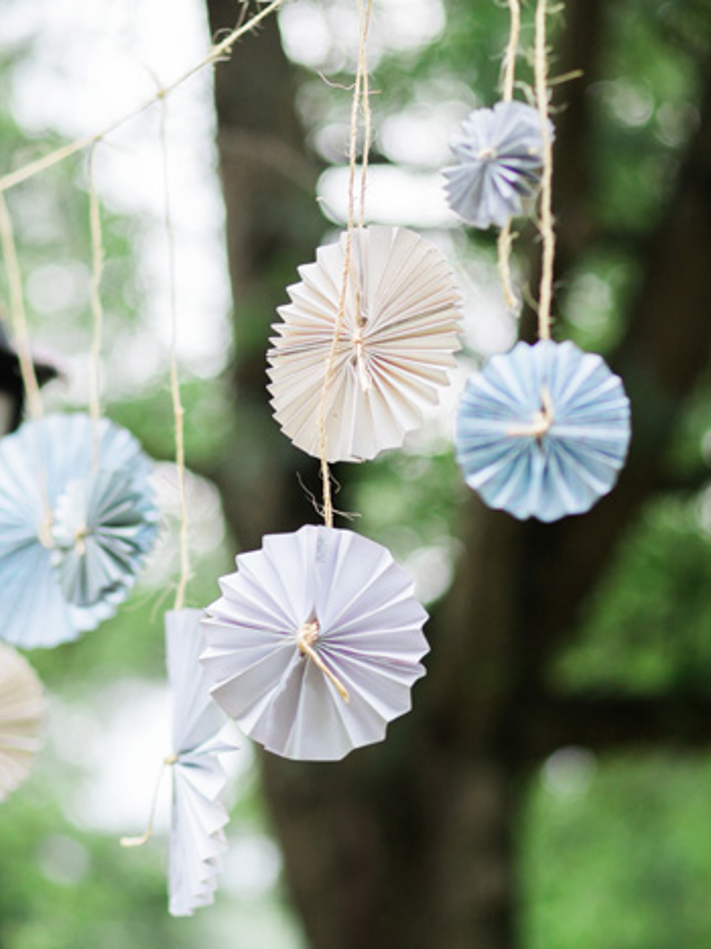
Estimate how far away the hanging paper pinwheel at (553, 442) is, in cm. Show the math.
Edges: (543, 340), (543, 522)
Actual span ≈ 8.9 cm
Span in pixels = 522 - 340 = 182 px
Focal length ≈ 3420 px
Distance = focal length × actual span / span in pixels = 3420 × 8.9 / 182 = 167.2 cm
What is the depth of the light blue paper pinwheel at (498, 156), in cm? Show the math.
Edges: (499, 101), (499, 228)
Actual span ≈ 6.6 cm
Span in pixels = 228 - 101 = 127 px
Distance = focal length × actual span / span in pixels = 3420 × 6.6 / 127 = 177.7 cm
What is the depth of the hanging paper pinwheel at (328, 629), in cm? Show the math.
Edges: (314, 525), (314, 762)
Actual span ≈ 11.4 cm
Span in pixels = 762 - 525 = 237 px
Distance = focal length × actual span / span in pixels = 3420 × 11.4 / 237 = 164.5 cm
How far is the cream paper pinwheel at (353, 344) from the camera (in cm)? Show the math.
Edges: (362, 227), (362, 462)
Actual span ≈ 11.6 cm
Span in pixels = 462 - 227 = 235 px
Distance = focal length × actual span / span in pixels = 3420 × 11.6 / 235 = 168.8 cm
